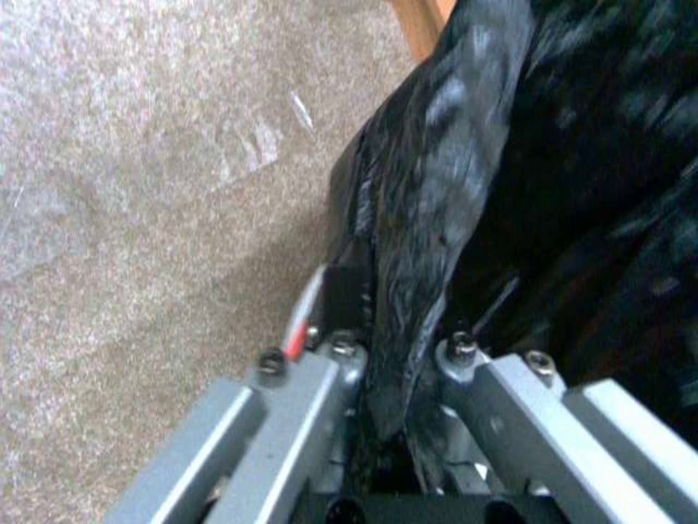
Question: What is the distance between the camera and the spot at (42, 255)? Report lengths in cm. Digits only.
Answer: 25.3

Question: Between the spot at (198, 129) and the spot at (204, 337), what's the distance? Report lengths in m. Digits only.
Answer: 0.142

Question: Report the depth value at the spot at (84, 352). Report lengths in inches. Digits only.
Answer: 10.0

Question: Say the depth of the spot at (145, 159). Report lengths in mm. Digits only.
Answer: 297

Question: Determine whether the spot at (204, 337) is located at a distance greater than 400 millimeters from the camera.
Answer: No

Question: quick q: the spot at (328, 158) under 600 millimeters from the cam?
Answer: Yes

